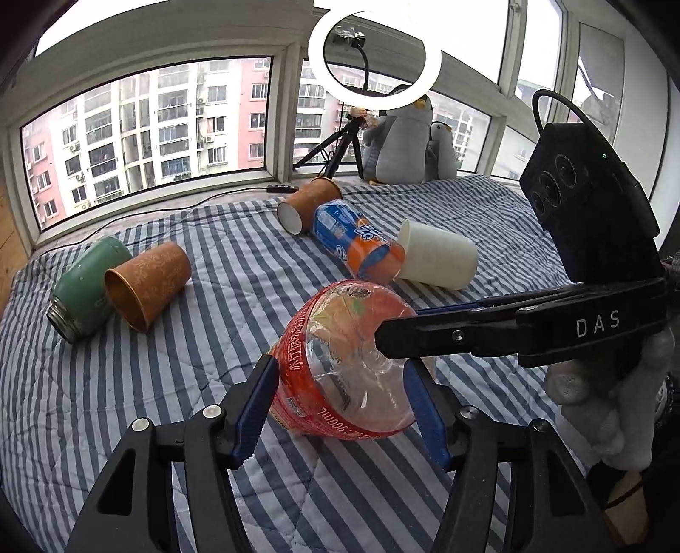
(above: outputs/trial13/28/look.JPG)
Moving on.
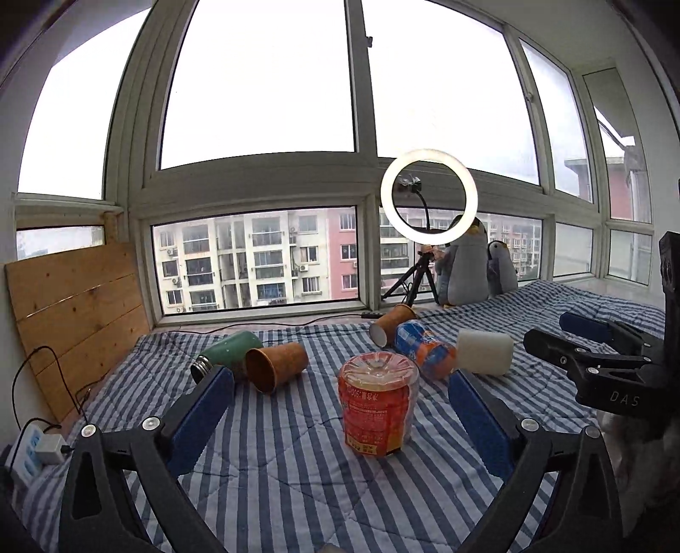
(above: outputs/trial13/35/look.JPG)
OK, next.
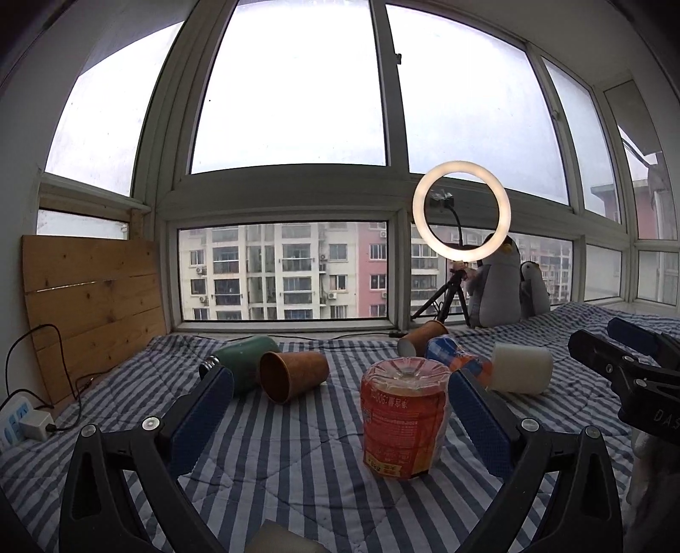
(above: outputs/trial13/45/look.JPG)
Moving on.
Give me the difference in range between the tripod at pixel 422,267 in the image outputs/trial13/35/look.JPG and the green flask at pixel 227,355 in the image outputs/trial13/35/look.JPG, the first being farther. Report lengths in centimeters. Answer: 32.7 centimetres
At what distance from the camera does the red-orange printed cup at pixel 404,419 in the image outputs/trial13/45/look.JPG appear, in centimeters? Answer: 17.6 centimetres
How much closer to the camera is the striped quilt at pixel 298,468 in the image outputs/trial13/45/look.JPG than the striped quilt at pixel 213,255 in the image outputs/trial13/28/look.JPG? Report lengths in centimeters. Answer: 10.7 centimetres
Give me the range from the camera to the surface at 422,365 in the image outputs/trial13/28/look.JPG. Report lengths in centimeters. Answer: 10.2 centimetres
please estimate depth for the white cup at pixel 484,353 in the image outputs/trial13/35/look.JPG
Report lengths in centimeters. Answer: 35.6 centimetres
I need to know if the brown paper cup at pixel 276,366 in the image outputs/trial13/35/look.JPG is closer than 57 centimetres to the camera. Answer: yep
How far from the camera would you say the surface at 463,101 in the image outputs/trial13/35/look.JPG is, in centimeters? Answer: 73.0 centimetres
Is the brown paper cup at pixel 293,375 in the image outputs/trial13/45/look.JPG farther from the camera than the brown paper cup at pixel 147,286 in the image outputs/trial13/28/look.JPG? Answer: yep
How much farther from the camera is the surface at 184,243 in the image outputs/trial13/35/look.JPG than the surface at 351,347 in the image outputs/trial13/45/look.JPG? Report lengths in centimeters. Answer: 12.1 centimetres
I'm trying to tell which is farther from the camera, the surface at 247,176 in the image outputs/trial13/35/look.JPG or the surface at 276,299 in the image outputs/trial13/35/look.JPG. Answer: the surface at 276,299 in the image outputs/trial13/35/look.JPG
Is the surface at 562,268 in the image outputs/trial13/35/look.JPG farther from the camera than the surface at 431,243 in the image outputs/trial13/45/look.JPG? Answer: yep
